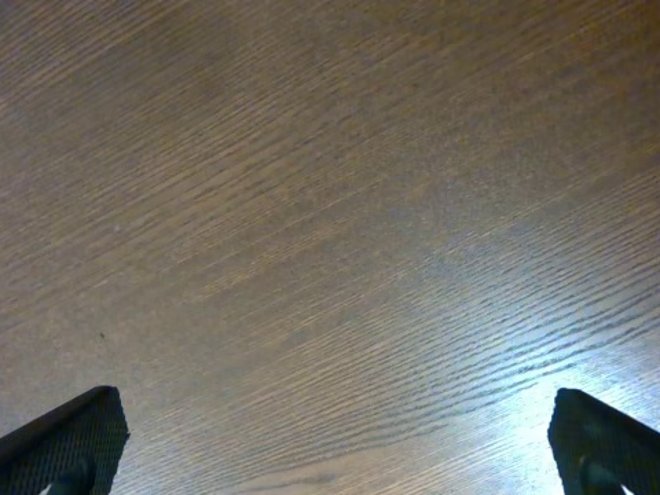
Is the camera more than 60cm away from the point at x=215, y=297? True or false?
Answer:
false
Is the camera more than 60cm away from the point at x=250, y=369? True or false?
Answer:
false
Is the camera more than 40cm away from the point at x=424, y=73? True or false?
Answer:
false
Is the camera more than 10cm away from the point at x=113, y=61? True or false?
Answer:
true
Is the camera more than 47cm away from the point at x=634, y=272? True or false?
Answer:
false
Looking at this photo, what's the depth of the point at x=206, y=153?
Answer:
Roughly 234mm from the viewpoint.
